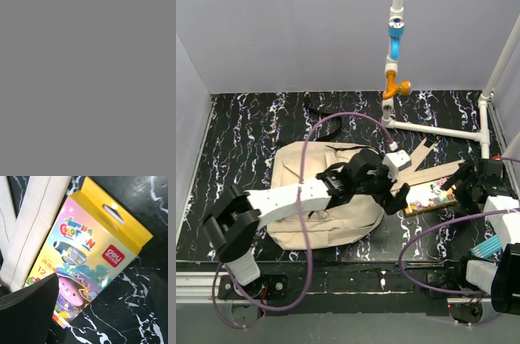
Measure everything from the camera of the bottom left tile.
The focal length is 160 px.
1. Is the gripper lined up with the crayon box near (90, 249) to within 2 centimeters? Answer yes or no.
Yes.
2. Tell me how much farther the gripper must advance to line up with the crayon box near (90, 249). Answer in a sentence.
Counting only the direction the gripper points, the crayon box near (90, 249) is ahead of the jaw tips by 1.2 inches.
